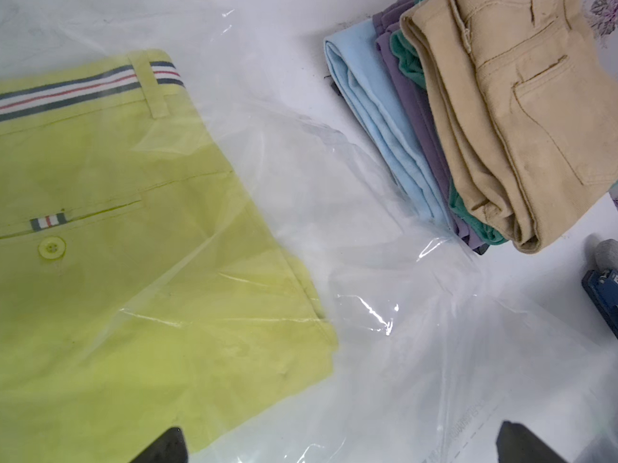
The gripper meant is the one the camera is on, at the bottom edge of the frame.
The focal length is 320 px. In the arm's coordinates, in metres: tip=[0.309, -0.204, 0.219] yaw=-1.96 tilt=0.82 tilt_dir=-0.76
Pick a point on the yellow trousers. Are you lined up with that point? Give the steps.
Yellow trousers: pixel (94, 284)
Where the gripper would land, going straight down: (264, 390)
Gap right in the image ≈ -0.124 m
Gap up in the image ≈ 0.070 m
Image right, in the arm's axes = (cos(yaw), sin(yaw)) = (cos(-1.96), sin(-1.96)) = (-0.379, -0.925)
Image up, in the arm's axes = (-sin(yaw), cos(yaw)) = (0.925, -0.379)
Move = gap right · image right + gap up · image up = -0.124 · (-0.379, -0.925) + 0.070 · (0.925, -0.379) = (0.112, 0.088) m
Goal = tip + move = (0.309, -0.204) + (0.112, 0.088) = (0.421, -0.116) m
Length of the move = √(0.112² + 0.088²) = 0.142 m
Lined up (within 0.02 m)? 0.142 ≥ 0.02, so no
